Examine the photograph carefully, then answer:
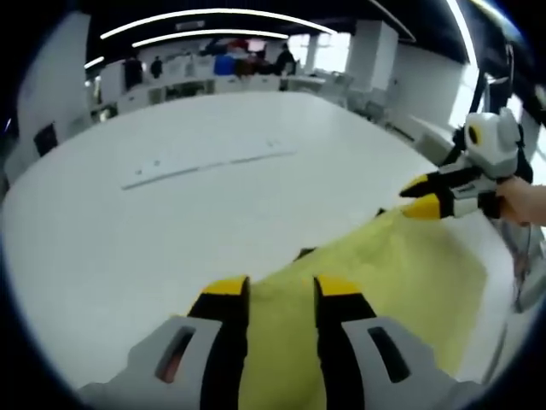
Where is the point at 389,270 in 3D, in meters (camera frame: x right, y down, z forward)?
(0.105, 0.068, 0.143)

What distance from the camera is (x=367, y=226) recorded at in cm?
17.7

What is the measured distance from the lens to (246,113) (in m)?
0.455

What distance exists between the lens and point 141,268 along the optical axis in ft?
0.394

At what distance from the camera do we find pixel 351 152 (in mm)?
339

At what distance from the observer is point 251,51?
11.646 ft

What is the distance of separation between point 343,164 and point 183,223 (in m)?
0.258

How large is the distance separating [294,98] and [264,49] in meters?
4.648

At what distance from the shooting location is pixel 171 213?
174 mm

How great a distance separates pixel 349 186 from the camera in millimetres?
248

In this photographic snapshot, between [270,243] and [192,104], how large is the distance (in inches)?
23.80

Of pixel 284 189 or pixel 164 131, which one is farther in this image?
pixel 164 131

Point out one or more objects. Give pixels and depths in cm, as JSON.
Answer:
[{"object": "white counter", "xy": [214, 206], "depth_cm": 19.0}, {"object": "yellow garment", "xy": [392, 274], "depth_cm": 13.9}]

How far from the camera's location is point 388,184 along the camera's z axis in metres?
0.273

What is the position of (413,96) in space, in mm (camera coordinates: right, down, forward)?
(3111, -2409, 2852)

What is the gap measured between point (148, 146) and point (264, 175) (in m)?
0.255

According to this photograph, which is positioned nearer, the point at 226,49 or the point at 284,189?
the point at 284,189

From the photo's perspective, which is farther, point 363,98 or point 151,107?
point 363,98
